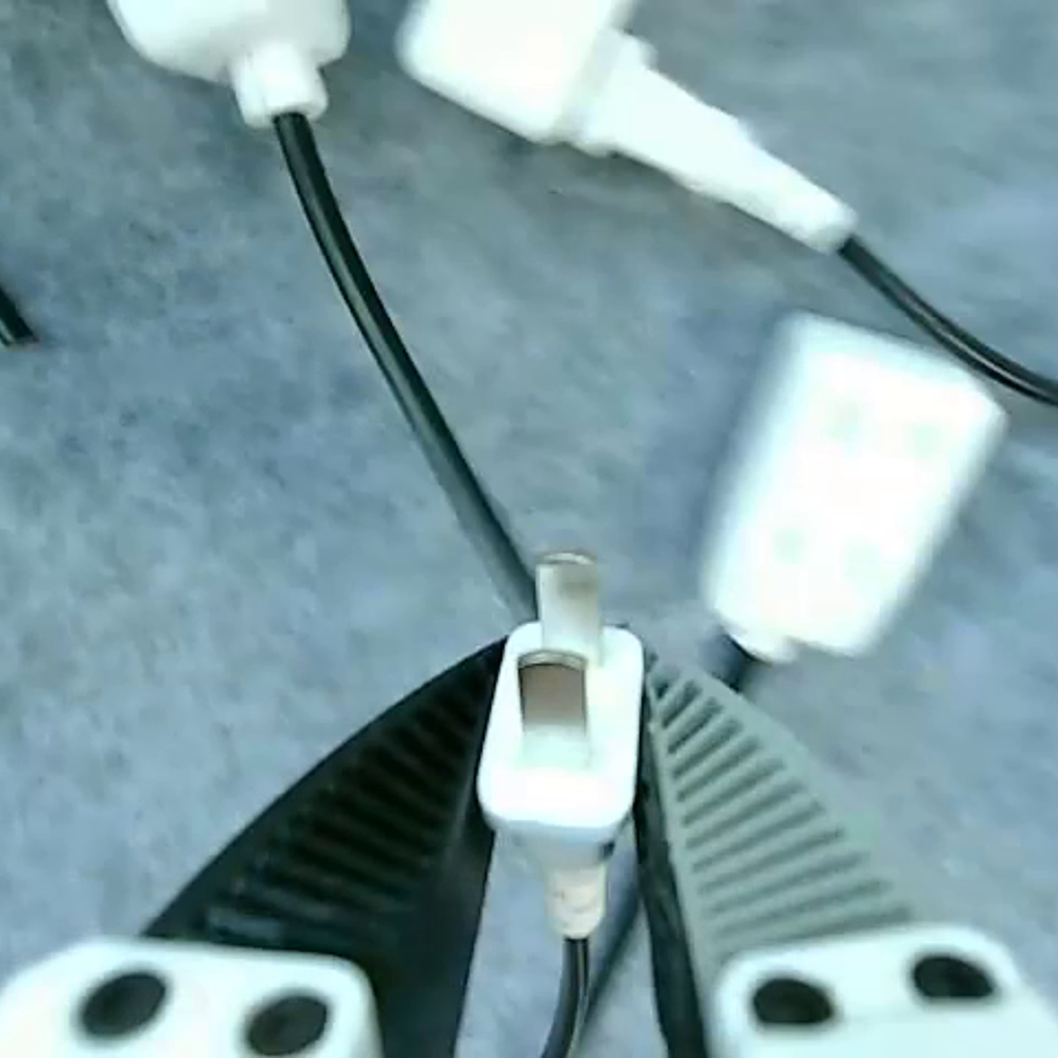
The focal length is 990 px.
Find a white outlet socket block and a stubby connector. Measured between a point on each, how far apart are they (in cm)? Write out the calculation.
White outlet socket block: at (845, 488), depth ≈ 14.6 cm
Stubby connector: at (234, 34), depth ≈ 11.7 cm
Gap across the image ≈ 9.4 cm
Depth gap = 14.6 - 11.7 = 2.9 cm
Distance = √(gap across the image² + depth gap²) = √(9.4² + 2.9²) = 9.8 cm
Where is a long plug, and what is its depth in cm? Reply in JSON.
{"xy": [598, 100], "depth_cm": 11.8}
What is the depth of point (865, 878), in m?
0.086
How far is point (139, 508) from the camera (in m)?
0.171
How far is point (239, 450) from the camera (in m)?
0.166
